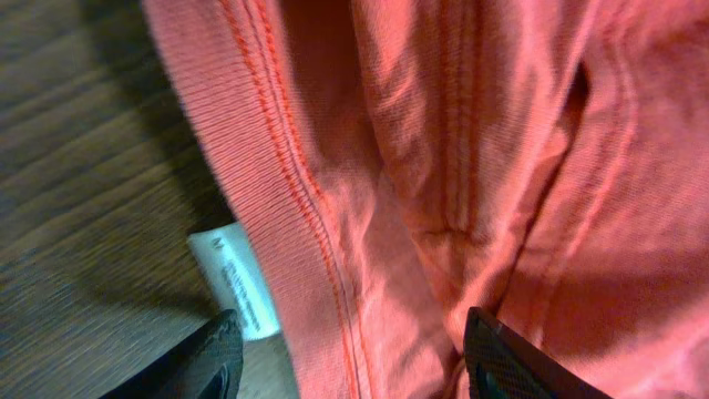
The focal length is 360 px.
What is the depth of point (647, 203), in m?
0.11
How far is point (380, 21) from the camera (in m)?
0.07
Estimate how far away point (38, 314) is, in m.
0.09
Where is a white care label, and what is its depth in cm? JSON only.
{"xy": [219, 245], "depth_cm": 9.3}
